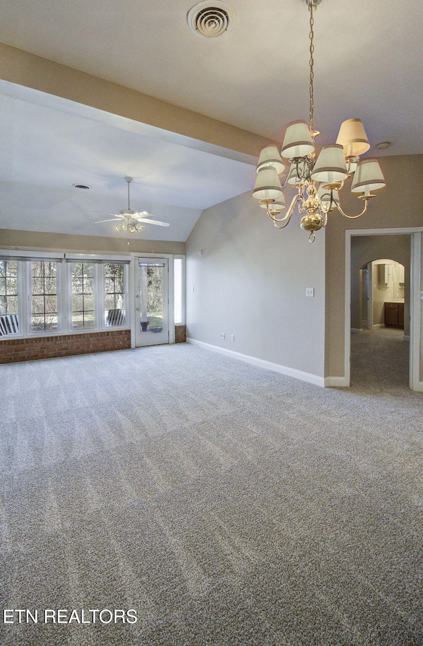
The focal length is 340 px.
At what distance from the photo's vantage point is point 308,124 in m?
3.27

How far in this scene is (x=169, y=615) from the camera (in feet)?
4.60

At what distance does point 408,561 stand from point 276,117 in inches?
136

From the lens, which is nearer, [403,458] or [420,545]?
[420,545]

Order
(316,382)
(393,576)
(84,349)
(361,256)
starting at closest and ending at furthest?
(393,576) < (316,382) < (84,349) < (361,256)

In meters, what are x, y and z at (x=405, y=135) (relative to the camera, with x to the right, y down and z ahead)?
(2.05, -1.98, 3.56)

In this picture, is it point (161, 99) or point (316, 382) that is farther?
point (316, 382)

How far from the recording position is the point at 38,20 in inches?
78.4

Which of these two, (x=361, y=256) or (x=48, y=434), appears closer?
(x=48, y=434)

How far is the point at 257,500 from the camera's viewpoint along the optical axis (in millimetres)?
2160

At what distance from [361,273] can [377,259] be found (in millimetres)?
1091

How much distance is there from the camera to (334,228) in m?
4.38

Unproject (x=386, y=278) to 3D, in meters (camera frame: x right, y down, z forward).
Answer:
(5.46, -1.39, 10.45)

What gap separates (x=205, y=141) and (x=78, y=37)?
1.29 metres

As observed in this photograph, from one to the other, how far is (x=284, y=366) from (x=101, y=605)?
3998 millimetres

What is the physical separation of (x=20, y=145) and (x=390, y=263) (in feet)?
33.5

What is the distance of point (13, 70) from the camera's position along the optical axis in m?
2.23

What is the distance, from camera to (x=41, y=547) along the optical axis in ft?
5.87

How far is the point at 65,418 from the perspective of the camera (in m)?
3.54

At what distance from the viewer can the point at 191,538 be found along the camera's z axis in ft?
6.06

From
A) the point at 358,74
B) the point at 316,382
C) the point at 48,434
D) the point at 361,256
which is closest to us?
the point at 358,74

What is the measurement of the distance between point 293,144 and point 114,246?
573cm

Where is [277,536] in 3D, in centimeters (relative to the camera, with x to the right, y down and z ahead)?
(36, 118, 186)
